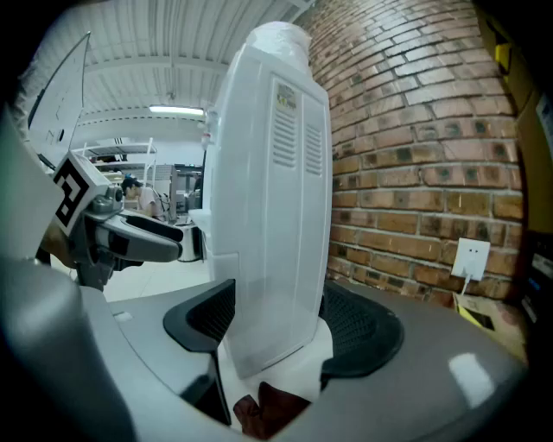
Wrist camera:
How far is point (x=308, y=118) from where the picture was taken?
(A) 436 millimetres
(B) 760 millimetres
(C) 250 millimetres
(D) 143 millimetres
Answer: C
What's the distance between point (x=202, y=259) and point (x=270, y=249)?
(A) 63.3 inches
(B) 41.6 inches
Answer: B
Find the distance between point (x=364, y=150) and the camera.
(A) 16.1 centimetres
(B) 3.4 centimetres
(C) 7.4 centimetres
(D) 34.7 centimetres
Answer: D
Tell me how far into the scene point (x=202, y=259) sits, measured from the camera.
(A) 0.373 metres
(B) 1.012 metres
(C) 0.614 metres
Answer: B
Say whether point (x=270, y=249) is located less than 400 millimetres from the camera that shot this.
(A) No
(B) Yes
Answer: B
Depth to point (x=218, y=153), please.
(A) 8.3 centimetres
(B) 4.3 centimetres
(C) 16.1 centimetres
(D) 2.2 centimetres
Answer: C
